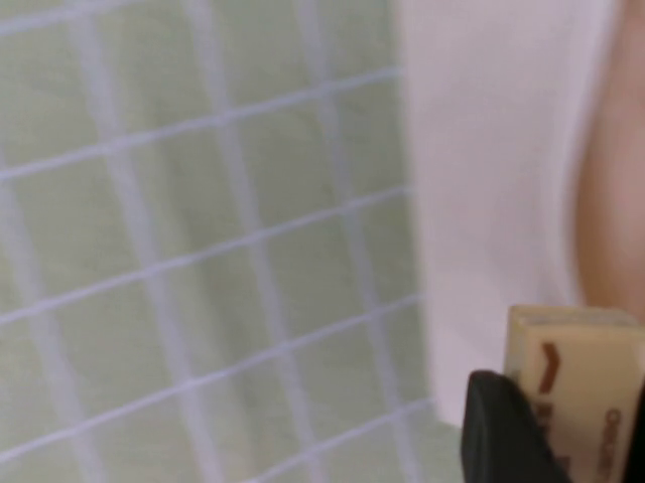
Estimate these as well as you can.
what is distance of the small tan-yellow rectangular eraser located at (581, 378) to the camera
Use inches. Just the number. 4.2
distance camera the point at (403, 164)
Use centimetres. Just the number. 24.8
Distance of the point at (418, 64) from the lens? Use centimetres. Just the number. 23.8
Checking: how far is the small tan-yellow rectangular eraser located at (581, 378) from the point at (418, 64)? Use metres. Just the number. 0.163
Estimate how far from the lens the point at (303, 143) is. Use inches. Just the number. 9.2
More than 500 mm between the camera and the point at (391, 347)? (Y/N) N.
